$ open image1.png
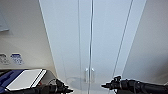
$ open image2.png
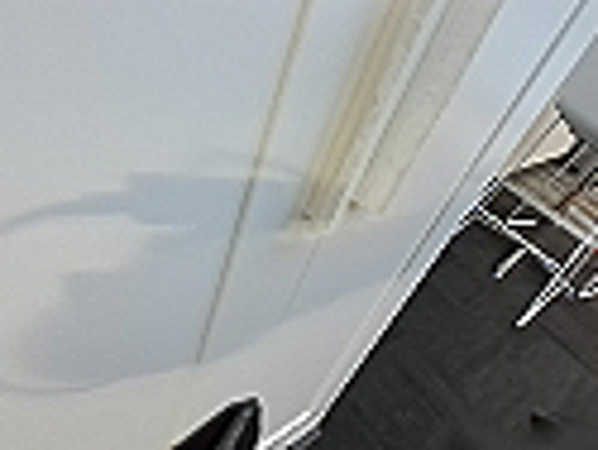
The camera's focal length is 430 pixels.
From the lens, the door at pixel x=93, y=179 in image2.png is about twenty-three centimetres away.
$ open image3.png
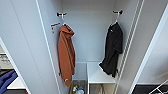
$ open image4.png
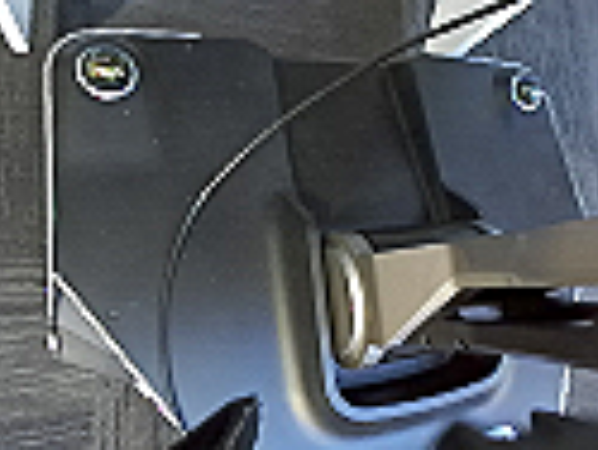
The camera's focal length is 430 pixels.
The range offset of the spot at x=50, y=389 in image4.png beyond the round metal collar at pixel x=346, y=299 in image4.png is twenty-four centimetres.
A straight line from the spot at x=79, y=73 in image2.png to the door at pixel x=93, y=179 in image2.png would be six centimetres long.
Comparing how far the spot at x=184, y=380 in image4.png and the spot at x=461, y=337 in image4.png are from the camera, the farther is the spot at x=184, y=380 in image4.png.
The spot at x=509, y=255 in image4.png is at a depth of twenty-three centimetres.
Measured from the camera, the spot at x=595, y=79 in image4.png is one hundred eight centimetres away.
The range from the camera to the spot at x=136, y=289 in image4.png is thirty-eight centimetres.
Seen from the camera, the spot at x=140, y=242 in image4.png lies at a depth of thirty-nine centimetres.
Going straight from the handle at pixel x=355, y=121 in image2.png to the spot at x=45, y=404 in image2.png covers thirty-one centimetres.
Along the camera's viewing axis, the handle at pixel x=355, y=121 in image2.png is thirty-one centimetres out.
